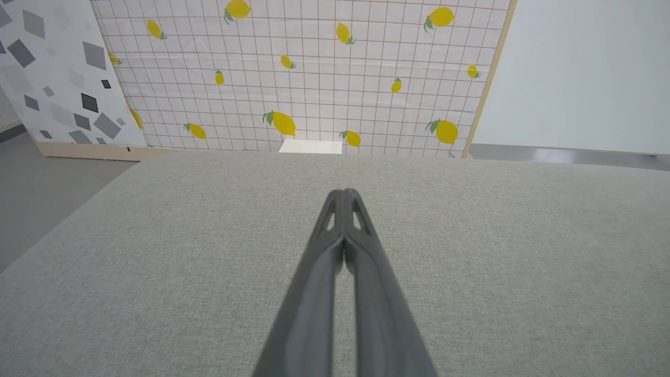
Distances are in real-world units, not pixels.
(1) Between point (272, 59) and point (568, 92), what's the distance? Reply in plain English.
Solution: Approximately 1.135 meters.
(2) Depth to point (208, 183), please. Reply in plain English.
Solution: Depth: 0.368 meters.
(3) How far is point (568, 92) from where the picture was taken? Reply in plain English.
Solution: Close to 0.968 meters.
